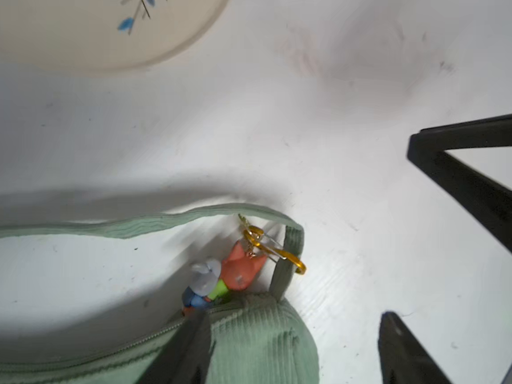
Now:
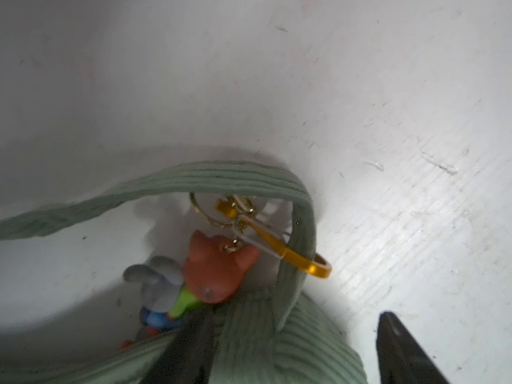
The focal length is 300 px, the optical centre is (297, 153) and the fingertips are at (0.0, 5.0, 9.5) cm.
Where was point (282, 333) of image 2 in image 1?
[283, 302]
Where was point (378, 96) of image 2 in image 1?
[326, 186]
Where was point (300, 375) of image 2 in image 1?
[294, 323]
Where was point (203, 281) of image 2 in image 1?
[236, 274]
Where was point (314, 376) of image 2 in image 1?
[298, 323]
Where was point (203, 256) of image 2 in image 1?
[239, 256]
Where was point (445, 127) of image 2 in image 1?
[354, 206]
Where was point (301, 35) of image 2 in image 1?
[295, 149]
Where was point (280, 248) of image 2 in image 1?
[283, 253]
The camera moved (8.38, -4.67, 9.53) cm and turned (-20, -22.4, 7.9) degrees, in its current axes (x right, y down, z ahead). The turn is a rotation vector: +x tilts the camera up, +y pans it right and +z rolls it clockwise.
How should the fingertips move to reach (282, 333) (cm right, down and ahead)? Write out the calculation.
In image 1: (283, 302)
Lens distortion: small
With the camera's turn undone = (283, 302) rotated by (20, 22.4, -7.9) degrees = (414, 184)
Parallax in y = 184 - 333 = -149 px
Pixels from centre = 184 - 153 = 31 px
Depth = (focal length · move down - pixels from centre · move ahead) / parallax = (300 · (-4.67) - 31 · 9.53) / (-149) = (-1401 - 295.43) / (-149) = -1696.43 / (-149) = 11.4 cm
Right of the camera ≈ -0.5 cm
Down from the camera ≈ 6.4 cm
From the fingertips = (right, down, depth) - fingertips = (-0.5, 6.4, 11.4) - (0.0, 5.0, 9.5) = (-0.5, 1.4, 1.9) cm
Is that point where the fingertips would close? no
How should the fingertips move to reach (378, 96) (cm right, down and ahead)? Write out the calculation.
In image 1: (326, 186)
Lens distortion: small
With the camera's turn undone = (326, 186) rotated by (20, 22.4, -7.9) degrees = (457, 62)
Parallax in x = 457 - 378 = 79 px
Pixels from centre = 457 - 297 = 160 px
Depth = (focal length · move right - pixels from centre · move ahead) / parallax = (300 · 8.38 - 160 · 9.53) / 79 = (2514 - 1524.8) / 79 = 989.2 / 79 = 12.5 cm
Right of the camera ≈ 3.4 cm
Down from the camera ≈ -2.2 cm
From the fingertips = (right, down, depth) - fingertips = (3.4, -2.2, 12.5) - (0.0, 5.0, 9.5) = (3.4, -7.2, 3.0) cm
Is that point where the fingertips would close? no
